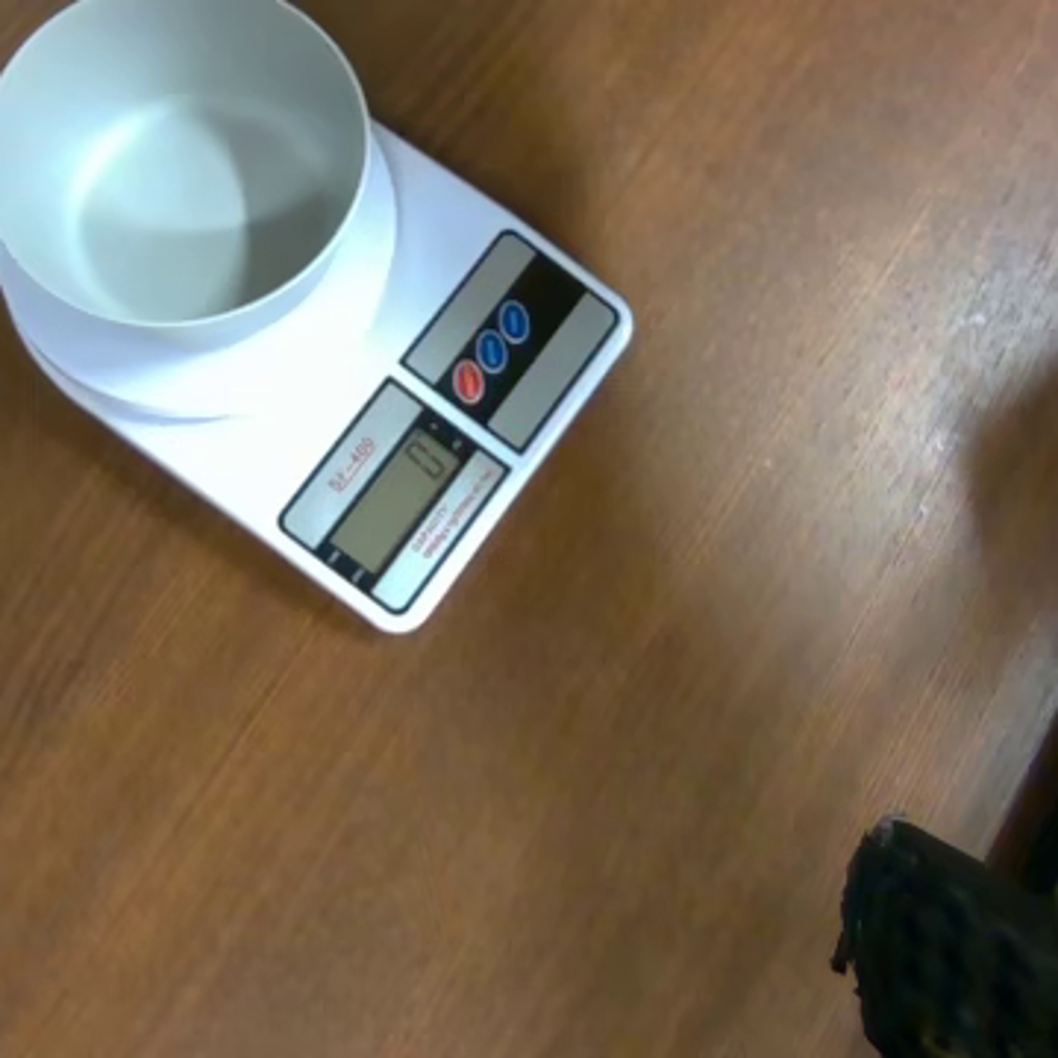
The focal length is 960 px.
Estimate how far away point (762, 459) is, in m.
0.363
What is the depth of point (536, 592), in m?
0.351
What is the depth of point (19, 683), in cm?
34.1
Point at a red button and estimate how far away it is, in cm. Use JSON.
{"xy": [465, 380], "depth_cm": 34.7}
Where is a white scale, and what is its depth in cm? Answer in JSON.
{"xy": [362, 427], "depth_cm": 34.0}
